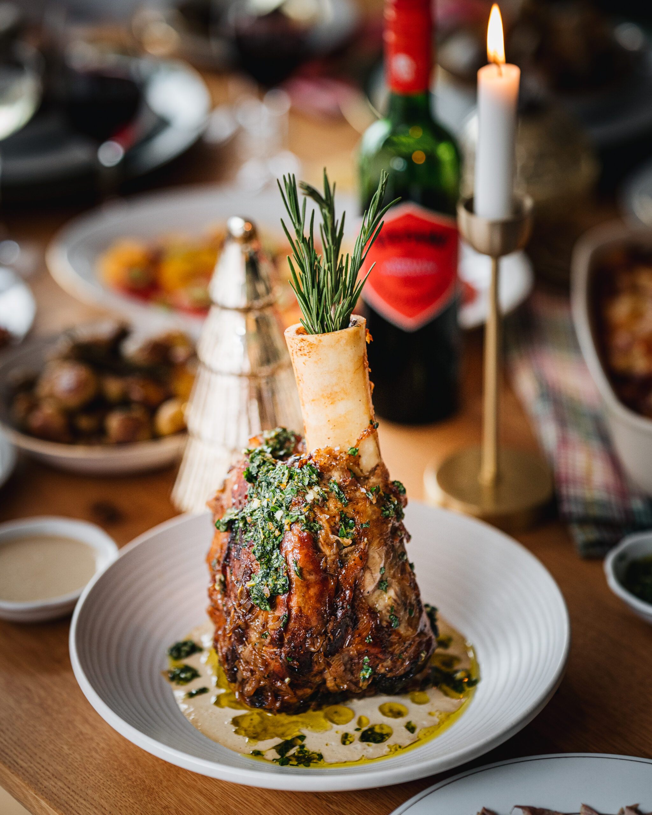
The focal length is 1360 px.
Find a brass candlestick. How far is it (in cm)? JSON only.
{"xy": [492, 464], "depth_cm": 88.0}
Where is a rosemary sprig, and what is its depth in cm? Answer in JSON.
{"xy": [328, 268], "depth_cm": 63.9}
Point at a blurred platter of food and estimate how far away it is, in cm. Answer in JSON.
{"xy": [186, 248], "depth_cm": 122.1}
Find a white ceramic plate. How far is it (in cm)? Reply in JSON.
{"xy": [445, 580], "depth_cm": 77.5}
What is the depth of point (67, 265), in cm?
112.8
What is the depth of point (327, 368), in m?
0.65
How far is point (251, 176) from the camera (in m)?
1.41
